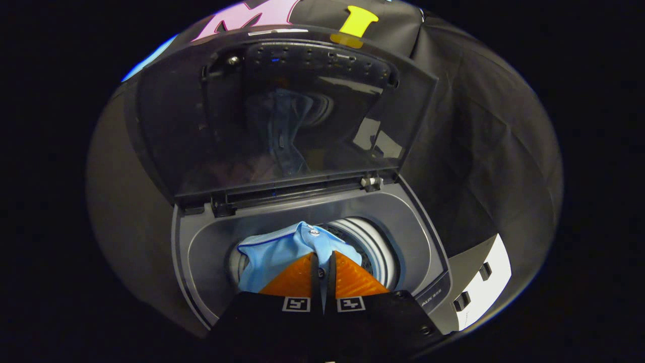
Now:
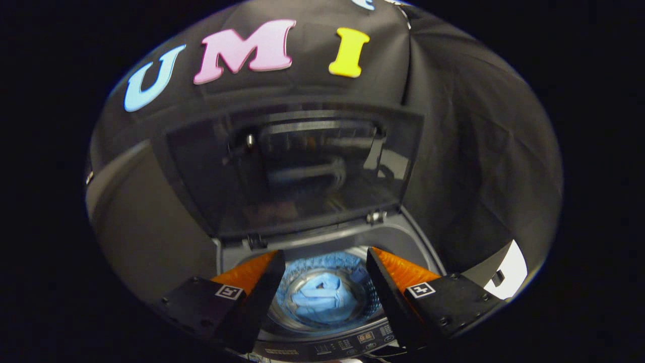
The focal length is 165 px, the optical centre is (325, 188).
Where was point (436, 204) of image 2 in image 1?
[421, 186]
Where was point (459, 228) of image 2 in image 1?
[443, 213]
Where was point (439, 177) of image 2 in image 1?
[427, 158]
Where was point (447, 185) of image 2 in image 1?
[435, 167]
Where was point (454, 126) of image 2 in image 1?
[450, 110]
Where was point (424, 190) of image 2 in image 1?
[409, 170]
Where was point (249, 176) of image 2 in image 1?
[219, 110]
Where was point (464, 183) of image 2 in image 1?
[453, 167]
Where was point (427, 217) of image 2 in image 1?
hidden
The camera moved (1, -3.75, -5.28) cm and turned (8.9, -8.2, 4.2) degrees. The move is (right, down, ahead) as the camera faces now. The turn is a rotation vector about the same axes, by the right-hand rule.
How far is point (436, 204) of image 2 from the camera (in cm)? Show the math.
Match in image 1: (421, 186)
Lens distortion: too large to triangulate
Depth by eye ~ 67.5 cm
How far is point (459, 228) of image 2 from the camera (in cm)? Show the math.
Match in image 1: (443, 213)
Lens distortion: too large to triangulate
Depth by eye ~ 56.1 cm
